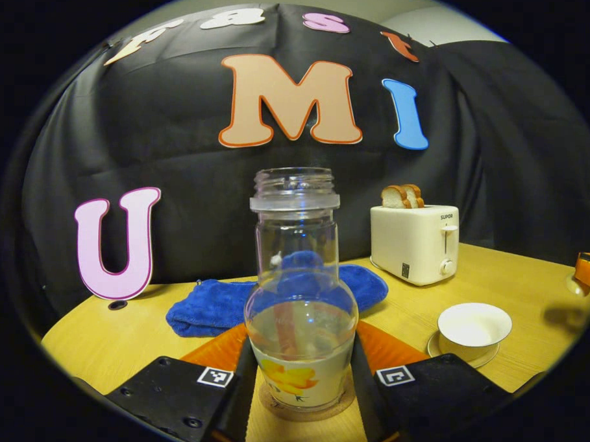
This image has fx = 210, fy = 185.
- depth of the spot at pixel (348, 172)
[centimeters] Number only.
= 48.1
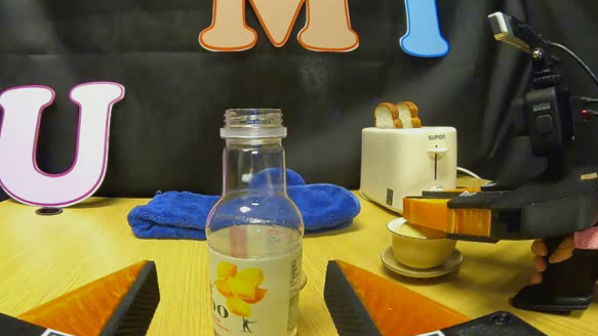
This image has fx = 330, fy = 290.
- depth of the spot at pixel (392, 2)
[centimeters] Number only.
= 66.2
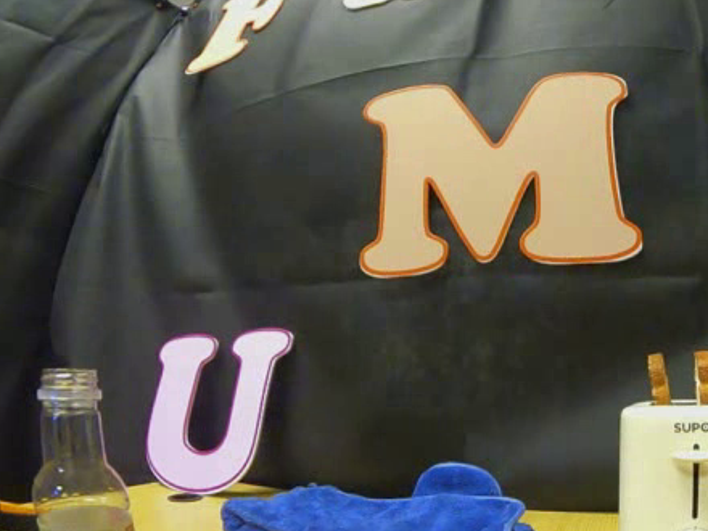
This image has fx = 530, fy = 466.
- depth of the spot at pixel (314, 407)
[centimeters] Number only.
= 77.5
